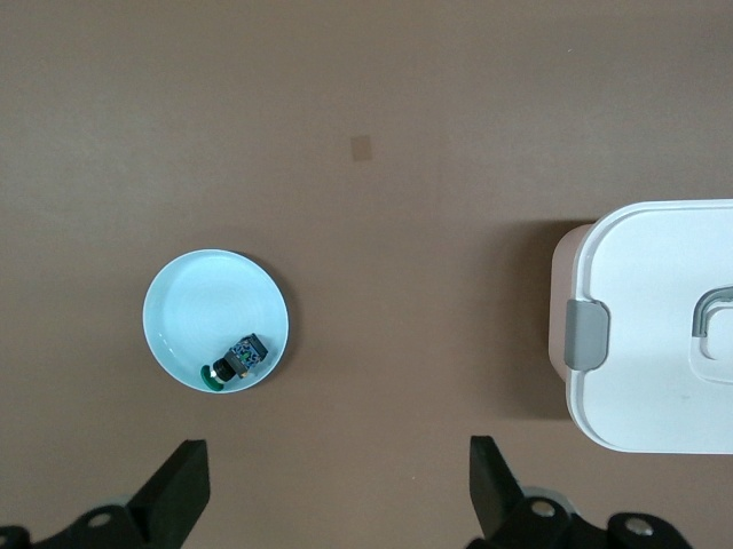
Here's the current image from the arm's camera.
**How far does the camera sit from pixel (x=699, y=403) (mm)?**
408 mm

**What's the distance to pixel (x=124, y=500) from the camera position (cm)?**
61.4 cm

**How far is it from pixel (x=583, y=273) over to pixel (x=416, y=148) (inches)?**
9.6 in

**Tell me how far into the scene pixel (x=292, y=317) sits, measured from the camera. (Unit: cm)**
56.6 cm

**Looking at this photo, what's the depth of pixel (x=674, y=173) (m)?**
0.519 m

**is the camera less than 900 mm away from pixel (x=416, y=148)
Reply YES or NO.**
YES

